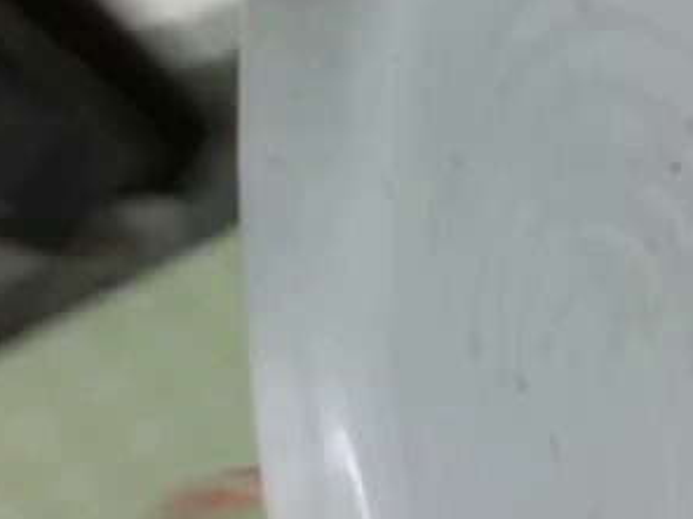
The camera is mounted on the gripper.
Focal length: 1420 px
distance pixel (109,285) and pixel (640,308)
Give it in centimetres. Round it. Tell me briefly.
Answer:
Pixel (109,285) and pixel (640,308) sit about 60 cm from each other.
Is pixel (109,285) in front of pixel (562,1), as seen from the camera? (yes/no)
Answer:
no
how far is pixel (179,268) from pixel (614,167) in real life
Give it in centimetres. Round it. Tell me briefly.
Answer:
From pixel (614,167) to pixel (179,268) it is 59 cm.
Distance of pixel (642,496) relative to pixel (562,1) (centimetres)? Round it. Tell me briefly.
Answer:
The actual distance between pixel (562,1) and pixel (642,496) is close to 6 cm.
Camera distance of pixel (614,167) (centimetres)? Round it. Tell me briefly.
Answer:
Relative to the camera, pixel (614,167) sits at a depth of 16 cm.
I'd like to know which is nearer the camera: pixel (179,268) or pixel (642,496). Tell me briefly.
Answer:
Measured from the camera, the closer of pixel (179,268) and pixel (642,496) is pixel (642,496).
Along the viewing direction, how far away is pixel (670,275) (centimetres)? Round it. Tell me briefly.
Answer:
The distance from the camera to pixel (670,275) is 16 cm.
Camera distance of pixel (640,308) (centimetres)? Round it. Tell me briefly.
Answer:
The distance between the lens and pixel (640,308) is 16 cm.
